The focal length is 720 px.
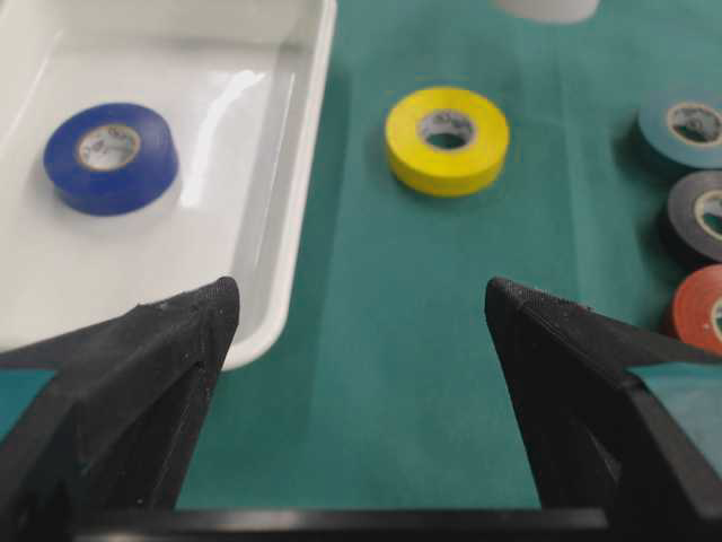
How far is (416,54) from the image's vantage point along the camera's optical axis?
1.654ft

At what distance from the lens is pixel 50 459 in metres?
0.091

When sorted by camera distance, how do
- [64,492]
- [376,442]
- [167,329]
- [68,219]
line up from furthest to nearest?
[68,219] → [376,442] → [167,329] → [64,492]

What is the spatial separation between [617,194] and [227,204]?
0.235 m

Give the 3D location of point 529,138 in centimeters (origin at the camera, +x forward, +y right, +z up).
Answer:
(45.9, 11.5, 8.2)

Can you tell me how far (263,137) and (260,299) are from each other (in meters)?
0.132

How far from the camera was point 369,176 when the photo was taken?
0.442 metres

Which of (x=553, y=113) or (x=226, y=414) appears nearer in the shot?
(x=226, y=414)

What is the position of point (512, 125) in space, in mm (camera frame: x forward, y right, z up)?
(465, 106, 91)

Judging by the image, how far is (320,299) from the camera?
0.392m

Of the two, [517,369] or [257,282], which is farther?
[257,282]

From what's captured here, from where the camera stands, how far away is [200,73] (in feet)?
1.612

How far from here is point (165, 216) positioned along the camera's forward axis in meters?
0.422

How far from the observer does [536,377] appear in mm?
134

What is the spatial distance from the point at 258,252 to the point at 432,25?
0.758 feet

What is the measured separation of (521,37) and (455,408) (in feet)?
0.952

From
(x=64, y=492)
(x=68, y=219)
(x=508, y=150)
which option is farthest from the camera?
(x=508, y=150)

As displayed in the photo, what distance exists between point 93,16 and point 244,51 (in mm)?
110

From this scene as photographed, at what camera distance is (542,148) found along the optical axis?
1.490 ft

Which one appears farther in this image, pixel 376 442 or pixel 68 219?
pixel 68 219

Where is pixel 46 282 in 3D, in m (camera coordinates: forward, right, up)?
(0.397, -0.168, -0.009)

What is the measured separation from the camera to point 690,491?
0.283ft

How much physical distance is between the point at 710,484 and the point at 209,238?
0.352 metres
